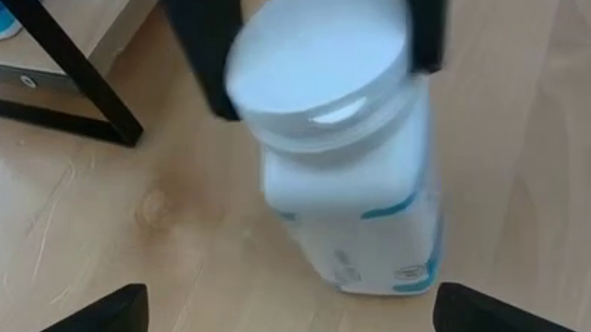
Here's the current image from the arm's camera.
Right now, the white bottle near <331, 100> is 2 inches from the gripper tips.
